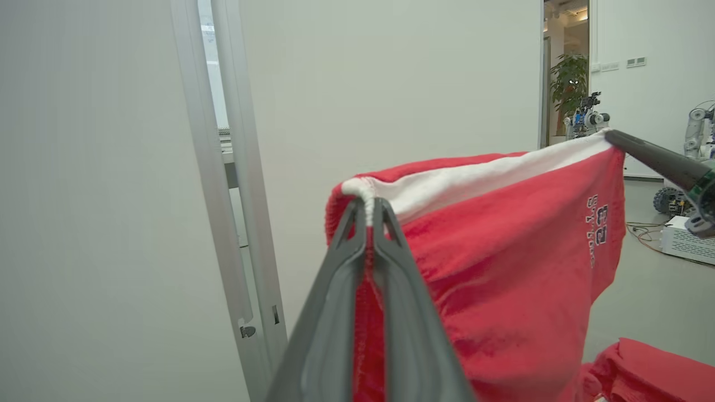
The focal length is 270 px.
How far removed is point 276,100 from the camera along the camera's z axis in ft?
1.39

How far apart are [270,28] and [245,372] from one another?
557 millimetres

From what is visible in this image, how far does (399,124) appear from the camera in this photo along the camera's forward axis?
569 mm

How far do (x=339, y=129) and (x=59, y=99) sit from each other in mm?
365

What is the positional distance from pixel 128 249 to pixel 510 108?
93.1 centimetres

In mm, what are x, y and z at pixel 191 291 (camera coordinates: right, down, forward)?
(-243, 147, 391)

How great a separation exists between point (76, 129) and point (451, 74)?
67.2 centimetres

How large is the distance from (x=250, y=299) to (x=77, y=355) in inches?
8.71

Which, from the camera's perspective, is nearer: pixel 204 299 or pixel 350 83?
pixel 204 299

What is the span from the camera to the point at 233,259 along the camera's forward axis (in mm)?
420

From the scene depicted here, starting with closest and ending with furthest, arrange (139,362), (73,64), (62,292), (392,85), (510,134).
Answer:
(73,64), (62,292), (139,362), (392,85), (510,134)

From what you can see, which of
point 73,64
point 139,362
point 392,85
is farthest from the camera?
point 392,85

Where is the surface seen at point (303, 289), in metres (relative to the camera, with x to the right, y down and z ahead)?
(-0.098, 0.178, 0.488)

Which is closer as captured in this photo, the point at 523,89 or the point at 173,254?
the point at 173,254

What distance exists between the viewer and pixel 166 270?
37.1cm

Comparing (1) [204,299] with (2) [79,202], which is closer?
(2) [79,202]

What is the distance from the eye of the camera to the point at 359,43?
0.49 meters

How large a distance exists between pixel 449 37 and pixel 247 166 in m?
0.53

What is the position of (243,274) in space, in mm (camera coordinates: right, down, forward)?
(-182, 133, 430)

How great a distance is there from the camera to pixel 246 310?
438mm

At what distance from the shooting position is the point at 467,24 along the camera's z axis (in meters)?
0.65

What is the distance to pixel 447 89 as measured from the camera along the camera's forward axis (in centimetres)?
63.5

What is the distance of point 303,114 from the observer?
0.45m
